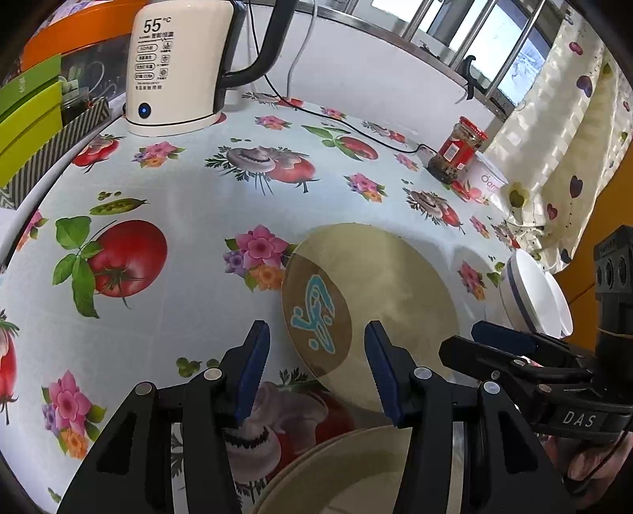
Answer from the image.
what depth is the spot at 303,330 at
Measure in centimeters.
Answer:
I'd say 13.5 cm.
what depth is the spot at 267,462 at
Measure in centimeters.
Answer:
I'd say 10.0 cm.
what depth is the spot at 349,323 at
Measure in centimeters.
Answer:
I'd say 15.8 cm.
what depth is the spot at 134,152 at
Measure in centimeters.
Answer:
I'd say 19.2 cm.
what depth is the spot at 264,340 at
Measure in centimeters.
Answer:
I'd say 10.4 cm.
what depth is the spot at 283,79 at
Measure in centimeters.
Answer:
I'd say 39.9 cm.
